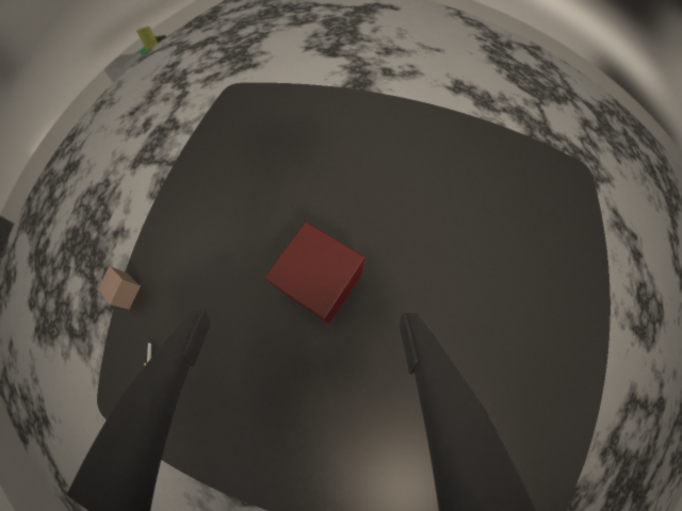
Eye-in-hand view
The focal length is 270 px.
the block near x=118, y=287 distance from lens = 177 millimeters.
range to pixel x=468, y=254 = 205 millimeters.
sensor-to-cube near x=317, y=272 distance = 158 millimeters.
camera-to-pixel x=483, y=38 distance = 330 millimeters.
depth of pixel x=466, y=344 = 182 millimeters.
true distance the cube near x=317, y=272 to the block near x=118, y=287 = 179 millimeters.
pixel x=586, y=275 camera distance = 194 millimeters.
